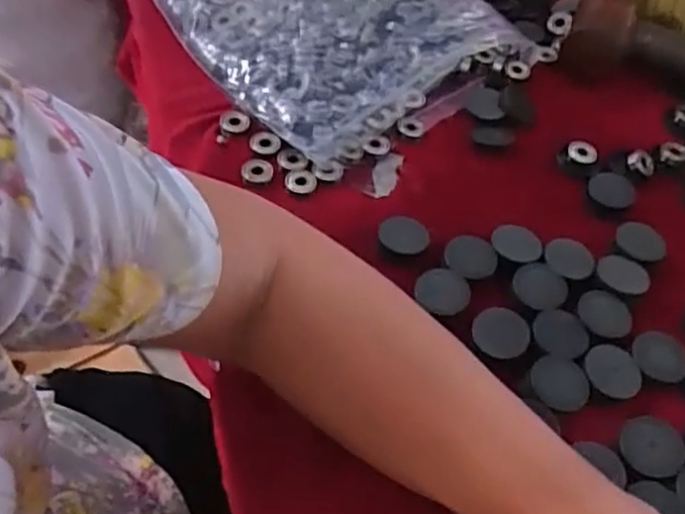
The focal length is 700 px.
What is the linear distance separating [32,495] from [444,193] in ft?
1.01

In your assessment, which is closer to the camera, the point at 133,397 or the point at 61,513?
the point at 61,513

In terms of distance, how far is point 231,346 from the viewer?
1.087 feet

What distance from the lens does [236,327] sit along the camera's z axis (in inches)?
12.68

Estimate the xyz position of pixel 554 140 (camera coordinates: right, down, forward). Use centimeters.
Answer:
(15.9, -8.7, 51.5)

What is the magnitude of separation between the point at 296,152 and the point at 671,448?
0.30 meters

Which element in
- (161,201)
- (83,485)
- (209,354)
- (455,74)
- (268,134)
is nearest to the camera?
(161,201)

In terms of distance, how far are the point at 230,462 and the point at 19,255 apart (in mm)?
205

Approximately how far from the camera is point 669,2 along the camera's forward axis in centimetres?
57.0

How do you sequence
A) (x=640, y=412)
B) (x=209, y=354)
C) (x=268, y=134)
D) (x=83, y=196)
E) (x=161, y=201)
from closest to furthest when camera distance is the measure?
(x=83, y=196) < (x=161, y=201) < (x=209, y=354) < (x=640, y=412) < (x=268, y=134)

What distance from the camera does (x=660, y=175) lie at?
0.50m

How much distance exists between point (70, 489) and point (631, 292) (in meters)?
0.35

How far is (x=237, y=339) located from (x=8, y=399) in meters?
0.10

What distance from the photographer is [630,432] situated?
14.59 inches

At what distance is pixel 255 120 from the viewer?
0.51m

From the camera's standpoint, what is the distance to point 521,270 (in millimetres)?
432

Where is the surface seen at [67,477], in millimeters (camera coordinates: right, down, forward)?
(-160, 129, 414)

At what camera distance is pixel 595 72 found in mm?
557

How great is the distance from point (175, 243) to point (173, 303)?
0.03 meters

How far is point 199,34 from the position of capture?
0.55 m

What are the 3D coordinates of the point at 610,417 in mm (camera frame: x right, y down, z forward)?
(146, 88, 377)

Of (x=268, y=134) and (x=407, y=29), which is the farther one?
(x=407, y=29)

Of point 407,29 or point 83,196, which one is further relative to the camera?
point 407,29
